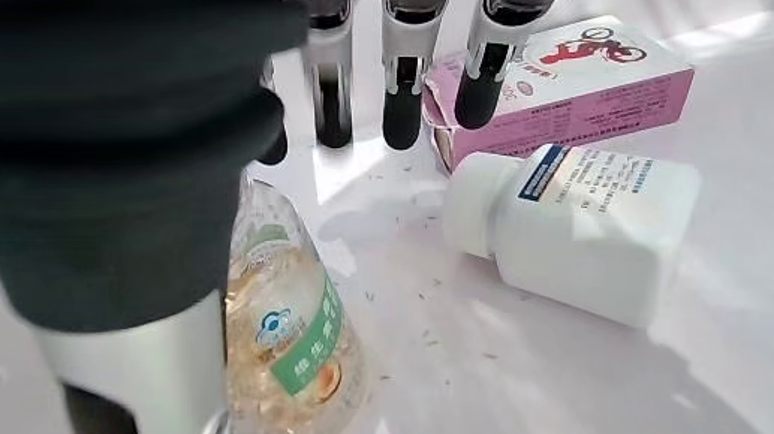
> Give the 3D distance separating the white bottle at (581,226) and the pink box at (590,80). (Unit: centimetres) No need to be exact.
11 centimetres
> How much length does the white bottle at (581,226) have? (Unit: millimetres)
71 millimetres
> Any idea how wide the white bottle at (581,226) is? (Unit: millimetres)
48 millimetres
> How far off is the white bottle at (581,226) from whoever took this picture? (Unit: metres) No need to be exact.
0.13 metres
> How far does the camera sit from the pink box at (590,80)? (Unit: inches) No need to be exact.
8 inches
